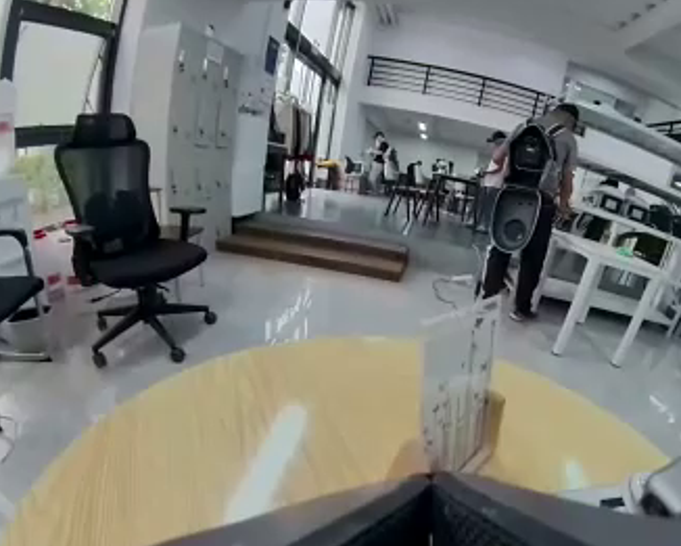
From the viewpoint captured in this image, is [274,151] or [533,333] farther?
[274,151]

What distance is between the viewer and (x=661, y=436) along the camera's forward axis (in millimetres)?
952

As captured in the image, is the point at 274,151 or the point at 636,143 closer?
the point at 636,143

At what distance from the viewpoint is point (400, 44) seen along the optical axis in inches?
154.76

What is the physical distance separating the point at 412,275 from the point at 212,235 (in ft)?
6.332

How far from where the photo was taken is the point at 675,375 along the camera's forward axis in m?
1.460

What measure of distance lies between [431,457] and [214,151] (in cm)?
313.3

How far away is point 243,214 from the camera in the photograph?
344.1 cm

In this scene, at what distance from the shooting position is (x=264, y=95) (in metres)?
3.712

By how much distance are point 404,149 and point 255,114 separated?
7.132 ft

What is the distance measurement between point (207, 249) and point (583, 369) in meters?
3.236

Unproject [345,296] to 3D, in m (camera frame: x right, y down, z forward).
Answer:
(0.036, 0.169, 2.366)

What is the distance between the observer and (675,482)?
2.56 inches

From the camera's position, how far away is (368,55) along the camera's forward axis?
4192 millimetres

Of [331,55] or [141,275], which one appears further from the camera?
[331,55]

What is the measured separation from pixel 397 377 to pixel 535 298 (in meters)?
2.539

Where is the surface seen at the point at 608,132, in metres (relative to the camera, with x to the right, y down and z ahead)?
(2.459, -1.481, 2.264)

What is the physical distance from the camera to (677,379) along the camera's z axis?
1408mm

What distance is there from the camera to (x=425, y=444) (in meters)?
0.167

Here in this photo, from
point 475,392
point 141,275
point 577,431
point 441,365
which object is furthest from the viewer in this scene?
point 141,275

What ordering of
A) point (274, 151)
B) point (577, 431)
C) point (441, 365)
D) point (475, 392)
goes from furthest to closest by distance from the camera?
1. point (274, 151)
2. point (577, 431)
3. point (475, 392)
4. point (441, 365)

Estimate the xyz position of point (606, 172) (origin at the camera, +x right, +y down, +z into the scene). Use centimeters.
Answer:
(234.4, -102.8, 220.8)

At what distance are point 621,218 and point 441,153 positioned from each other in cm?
278.1
